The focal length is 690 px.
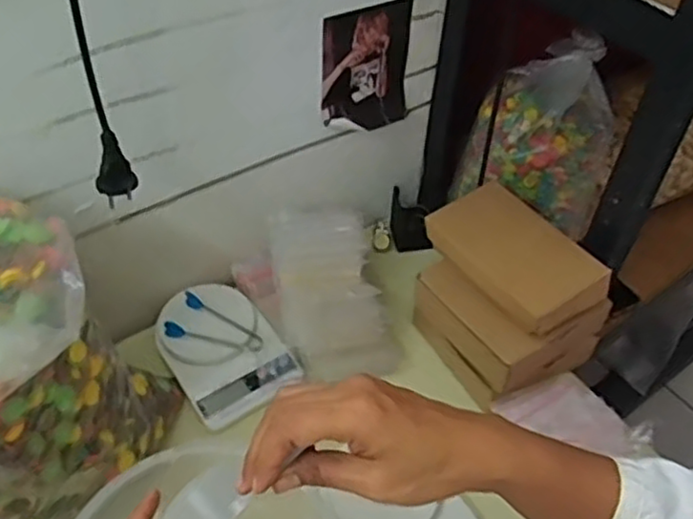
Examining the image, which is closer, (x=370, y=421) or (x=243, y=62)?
(x=370, y=421)

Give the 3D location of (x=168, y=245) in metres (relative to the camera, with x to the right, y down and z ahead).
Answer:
(-0.230, -0.018, 0.890)

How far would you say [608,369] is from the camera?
156.4 cm

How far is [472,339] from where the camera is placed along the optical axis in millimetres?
752

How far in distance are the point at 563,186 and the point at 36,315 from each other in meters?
0.62

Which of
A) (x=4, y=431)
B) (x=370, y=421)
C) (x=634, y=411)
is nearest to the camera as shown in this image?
(x=370, y=421)

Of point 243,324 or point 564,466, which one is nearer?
point 564,466

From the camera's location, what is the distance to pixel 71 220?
0.72 m

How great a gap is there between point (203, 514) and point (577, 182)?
25.14 inches

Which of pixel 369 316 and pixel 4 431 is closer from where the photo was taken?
pixel 4 431

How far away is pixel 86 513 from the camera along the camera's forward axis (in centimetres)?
55.2

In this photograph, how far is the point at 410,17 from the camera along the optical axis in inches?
30.81

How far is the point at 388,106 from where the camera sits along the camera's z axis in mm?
847

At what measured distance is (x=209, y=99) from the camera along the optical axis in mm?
714

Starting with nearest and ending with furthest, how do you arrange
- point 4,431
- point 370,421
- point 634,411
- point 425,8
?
point 370,421, point 4,431, point 425,8, point 634,411

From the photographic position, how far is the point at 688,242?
1.07 m

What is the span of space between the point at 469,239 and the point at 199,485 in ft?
1.46

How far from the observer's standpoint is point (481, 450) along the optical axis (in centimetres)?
37.9

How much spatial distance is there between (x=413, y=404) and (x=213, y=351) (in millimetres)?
473

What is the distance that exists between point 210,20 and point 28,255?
276mm

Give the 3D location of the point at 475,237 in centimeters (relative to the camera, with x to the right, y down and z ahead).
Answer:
(14.3, -2.5, 76.3)

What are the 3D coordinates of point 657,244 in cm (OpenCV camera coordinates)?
(47.5, -2.3, 105.5)

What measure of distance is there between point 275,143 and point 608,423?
486mm
